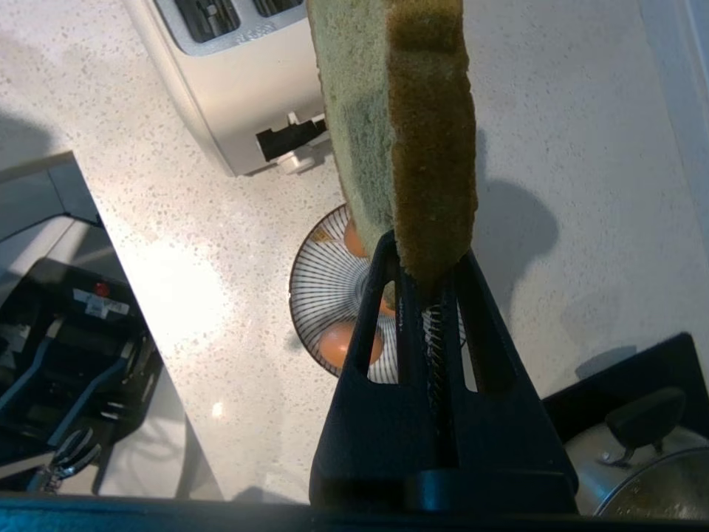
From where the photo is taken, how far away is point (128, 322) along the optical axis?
0.998m

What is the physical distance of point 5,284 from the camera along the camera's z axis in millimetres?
953

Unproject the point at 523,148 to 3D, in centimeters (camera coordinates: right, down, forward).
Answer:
(17.5, -12.1, 48.6)

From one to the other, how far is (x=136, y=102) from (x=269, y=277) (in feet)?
0.621

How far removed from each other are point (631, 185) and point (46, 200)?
1167 mm

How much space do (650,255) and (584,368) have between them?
0.146 m

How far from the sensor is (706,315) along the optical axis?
532 mm

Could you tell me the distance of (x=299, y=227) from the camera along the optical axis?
44.4cm

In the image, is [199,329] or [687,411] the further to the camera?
[687,411]

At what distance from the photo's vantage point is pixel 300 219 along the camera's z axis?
1.455 feet

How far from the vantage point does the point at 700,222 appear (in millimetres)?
522

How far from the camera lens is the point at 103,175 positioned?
1.378 ft

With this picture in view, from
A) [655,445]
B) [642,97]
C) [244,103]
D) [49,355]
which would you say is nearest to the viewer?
[244,103]

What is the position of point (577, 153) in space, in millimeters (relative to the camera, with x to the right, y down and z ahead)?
(237, -119, 495)

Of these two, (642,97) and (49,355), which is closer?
(642,97)

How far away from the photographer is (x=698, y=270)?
527 millimetres

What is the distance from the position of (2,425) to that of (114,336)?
0.238 m

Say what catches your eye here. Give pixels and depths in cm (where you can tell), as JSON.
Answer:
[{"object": "lidded pot", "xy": [698, 480], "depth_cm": 43.5}, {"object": "pale green bread", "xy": [402, 133]}]
